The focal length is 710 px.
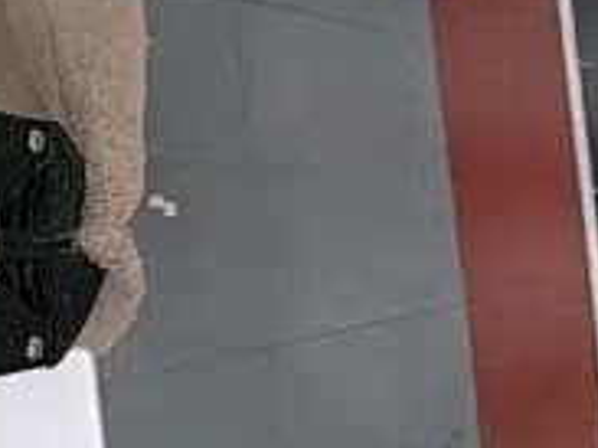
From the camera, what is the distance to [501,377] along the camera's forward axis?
7.458ft

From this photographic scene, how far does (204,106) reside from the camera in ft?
5.315

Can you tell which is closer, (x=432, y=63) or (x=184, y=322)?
(x=184, y=322)

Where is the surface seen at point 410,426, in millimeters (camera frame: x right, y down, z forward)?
(313, 569, 1960)

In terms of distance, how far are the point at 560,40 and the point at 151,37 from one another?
186.0 centimetres

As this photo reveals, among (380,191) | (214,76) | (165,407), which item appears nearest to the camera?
(165,407)

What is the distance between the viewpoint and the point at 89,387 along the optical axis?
546 millimetres

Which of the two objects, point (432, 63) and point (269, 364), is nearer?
point (269, 364)

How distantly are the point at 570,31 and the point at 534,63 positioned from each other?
359 mm

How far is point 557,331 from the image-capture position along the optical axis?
253.4 cm

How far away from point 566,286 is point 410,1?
4.010 ft

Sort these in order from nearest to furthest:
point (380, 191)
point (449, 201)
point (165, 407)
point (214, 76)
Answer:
point (165, 407), point (214, 76), point (380, 191), point (449, 201)

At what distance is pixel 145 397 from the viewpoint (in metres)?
1.451

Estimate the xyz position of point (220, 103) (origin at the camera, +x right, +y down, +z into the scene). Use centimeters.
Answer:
(-17.7, -27.7, 165.2)

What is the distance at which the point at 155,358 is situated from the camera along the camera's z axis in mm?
1476

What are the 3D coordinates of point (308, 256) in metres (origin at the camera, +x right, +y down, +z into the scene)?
(0.028, 0.083, 1.780)

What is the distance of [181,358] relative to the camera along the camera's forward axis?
1.513 m

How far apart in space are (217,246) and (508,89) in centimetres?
138.0

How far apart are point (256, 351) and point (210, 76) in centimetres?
63.8

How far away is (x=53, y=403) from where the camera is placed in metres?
0.529

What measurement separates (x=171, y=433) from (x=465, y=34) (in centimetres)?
159.4

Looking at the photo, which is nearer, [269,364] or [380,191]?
[269,364]

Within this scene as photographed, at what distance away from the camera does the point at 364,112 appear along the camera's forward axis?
1970 millimetres
